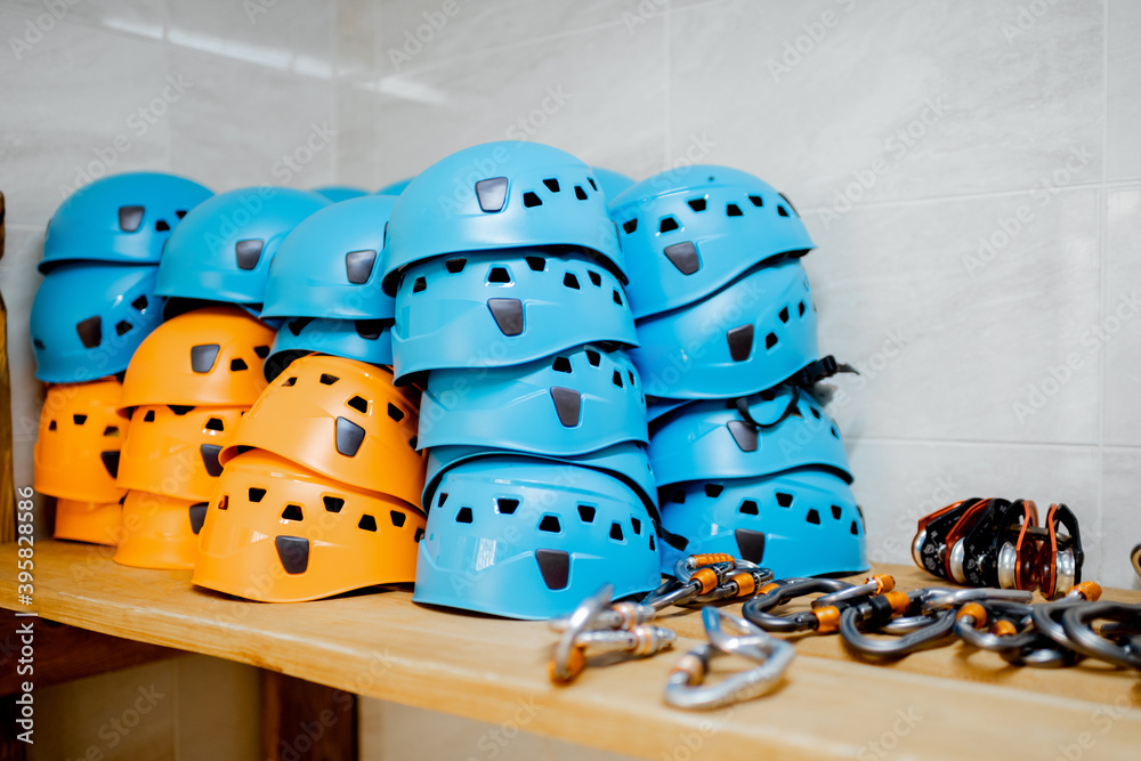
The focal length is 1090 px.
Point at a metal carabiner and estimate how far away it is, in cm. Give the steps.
Position in the image: (737, 682)
Opposite edges: (665, 691), (785, 641)
Size in pixels = √((785 − 665)² + (691 − 641)²) = 130 px
Physical size ≈ 10.2 cm
Depth = focal length × physical size ÷ size in pixels = 1090 × 10.2 ÷ 130 = 85.5 cm
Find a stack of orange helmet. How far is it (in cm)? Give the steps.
Position in the image: (183, 427)
Opposite edges: (142, 566), (219, 306)
Size in pixels = √((219 − 142)² + (566 − 306)²) = 271 px
Physical size ≈ 32.3 cm
Depth = focal length × physical size ÷ size in pixels = 1090 × 32.3 ÷ 271 = 129.9 cm
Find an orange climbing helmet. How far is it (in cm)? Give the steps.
Position in the image: (302, 534)
Opposite edges: (204, 527), (417, 541)
Size in pixels = √((417 − 204)² + (541 − 527)²) = 213 px
Physical size ≈ 22.1 cm
Depth = focal length × physical size ÷ size in pixels = 1090 × 22.1 ÷ 213 = 113.1 cm
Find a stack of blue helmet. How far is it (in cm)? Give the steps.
Position in the image: (522, 382)
Opposite edges: (491, 146), (552, 615)
Size in pixels = √((552 − 491)² + (615 − 146)²) = 473 px
Physical size ≈ 47.9 cm
Depth = focal length × physical size ÷ size in pixels = 1090 × 47.9 ÷ 473 = 110.4 cm
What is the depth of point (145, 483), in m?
1.28
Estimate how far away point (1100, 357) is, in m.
1.32
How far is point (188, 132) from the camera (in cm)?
174.5
